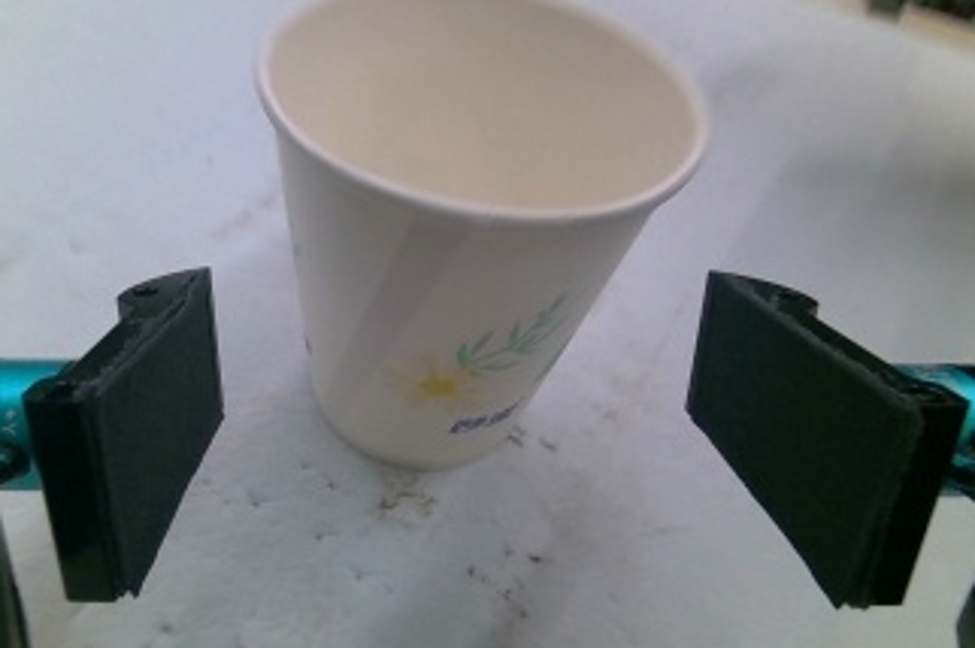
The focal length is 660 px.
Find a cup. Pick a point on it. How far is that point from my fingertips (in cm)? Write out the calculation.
Where the fingertips would meet: pixel (452, 345), depth ~ 11.4 cm
Cup: pixel (482, 243), depth ~ 8.7 cm
Ahead = object depth - fingertip depth = 8.7 - 11.4 = -2.7 cm
Right of the fingertips ~ 0.2 cm
Down from the fingertips ~ -1.5 cm
Straight-line distance = sqrt(ahead**2 + right**2 + down**2) = sqrt((-2.7)**2 + 0.2**2 + (-1.5)**2) = 3.1 cm
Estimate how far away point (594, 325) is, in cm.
18.2
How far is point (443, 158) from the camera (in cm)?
14.1
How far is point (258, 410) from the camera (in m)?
0.152
